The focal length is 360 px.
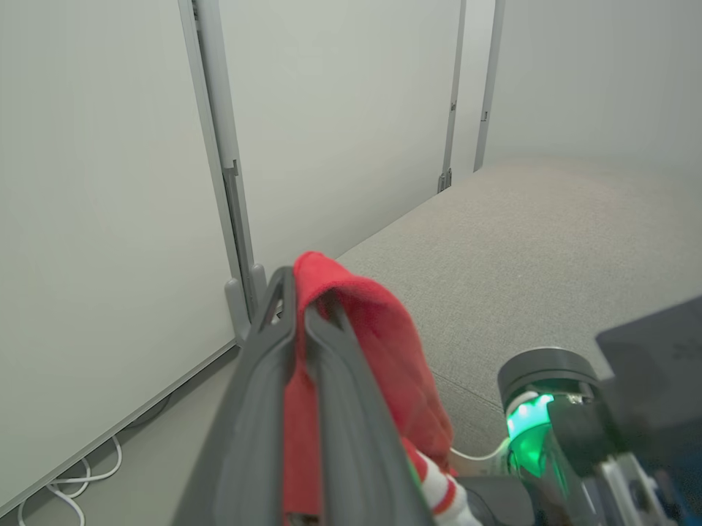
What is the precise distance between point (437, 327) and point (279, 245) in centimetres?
54.0

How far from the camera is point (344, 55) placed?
34.79 inches

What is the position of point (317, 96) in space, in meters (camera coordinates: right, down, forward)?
(-0.079, -0.407, 0.852)

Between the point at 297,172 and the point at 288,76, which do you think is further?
the point at 297,172

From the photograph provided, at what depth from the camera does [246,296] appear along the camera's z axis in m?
0.883

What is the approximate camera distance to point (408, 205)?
4.732 ft

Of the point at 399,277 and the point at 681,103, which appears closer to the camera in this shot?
the point at 399,277

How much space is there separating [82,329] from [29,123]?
13.16 inches

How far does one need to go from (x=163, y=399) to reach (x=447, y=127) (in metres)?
1.395

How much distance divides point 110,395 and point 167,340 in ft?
0.468

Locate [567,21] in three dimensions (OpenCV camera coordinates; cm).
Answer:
(67.4, -75.1, 112.9)

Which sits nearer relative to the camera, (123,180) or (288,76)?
(123,180)

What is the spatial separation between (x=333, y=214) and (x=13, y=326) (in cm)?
78.4

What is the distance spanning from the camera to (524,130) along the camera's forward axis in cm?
136.6

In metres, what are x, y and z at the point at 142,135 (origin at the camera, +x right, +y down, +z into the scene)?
(-0.347, -0.214, 0.553)

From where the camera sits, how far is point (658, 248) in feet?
2.058

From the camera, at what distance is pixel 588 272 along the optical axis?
22.15 inches

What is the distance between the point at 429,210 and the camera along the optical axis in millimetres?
841

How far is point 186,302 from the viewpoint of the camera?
0.722 metres

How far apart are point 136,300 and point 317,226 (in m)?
0.530

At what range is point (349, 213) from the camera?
1126mm

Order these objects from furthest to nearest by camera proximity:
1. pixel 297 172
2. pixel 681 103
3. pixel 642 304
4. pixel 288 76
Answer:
pixel 681 103
pixel 297 172
pixel 288 76
pixel 642 304

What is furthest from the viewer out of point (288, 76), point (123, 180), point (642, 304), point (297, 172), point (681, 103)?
point (681, 103)
